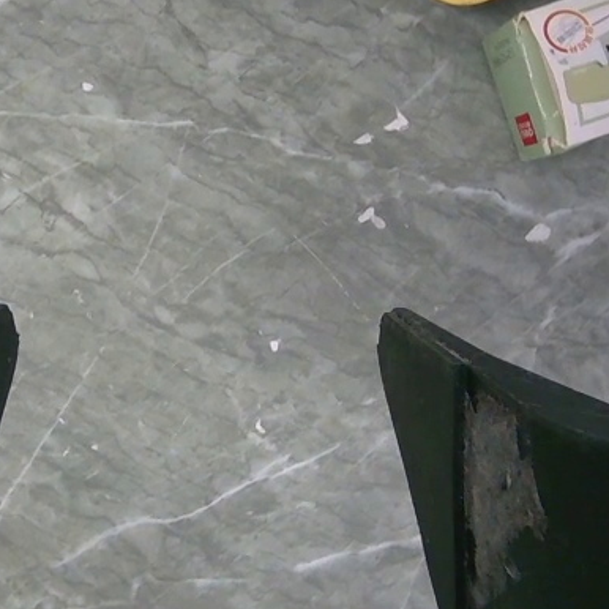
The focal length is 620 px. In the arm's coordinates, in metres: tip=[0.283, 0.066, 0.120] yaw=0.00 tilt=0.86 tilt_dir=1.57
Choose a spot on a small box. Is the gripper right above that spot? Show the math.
Small box: at (592, 65)
Going straight down, the gripper lands at: (210, 277)
Gap right in the image ~ 0.139 m
Gap up in the image ~ 0.082 m
Image right, in the arm's axes = (cos(yaw), sin(yaw)) = (cos(0.00), sin(0.00)) = (1.000, 0.000)
Image up, in the arm's axes = (-sin(yaw), cos(yaw)) = (0.000, 1.000)
Move = gap right * image right + gap up * image up = 0.139 * (1.000, 0.000) + 0.082 * (0.000, 1.000) = (0.139, 0.082) m
New position = tip + move = (0.283, 0.066) + (0.139, 0.082) = (0.422, 0.148) m
Length of the move = sqrt(0.139**2 + 0.082**2) = 0.161 m
Lined up (within 0.02 m)? 0.161 >= 0.02, so no
